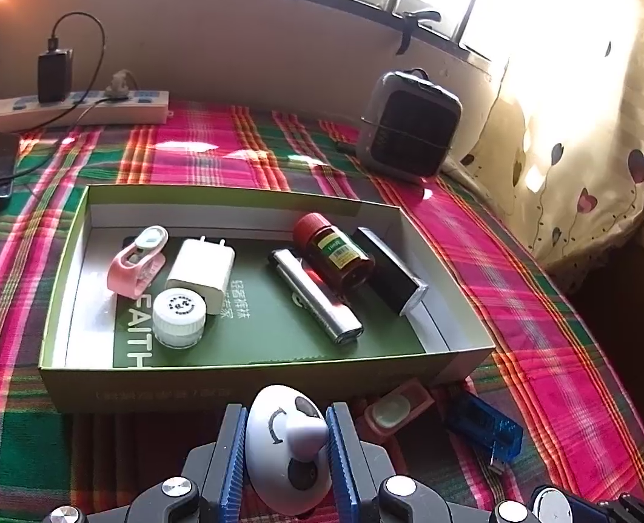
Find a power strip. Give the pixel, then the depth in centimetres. (x=73, y=110), 34.2 cm
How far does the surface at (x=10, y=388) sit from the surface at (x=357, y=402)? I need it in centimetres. 18.0 cm
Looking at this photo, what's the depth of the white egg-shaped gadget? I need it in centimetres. Estimated at 9.7 cm.
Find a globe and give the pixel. This image doesn't seem to have a globe in it.
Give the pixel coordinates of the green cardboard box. (x=224, y=380)
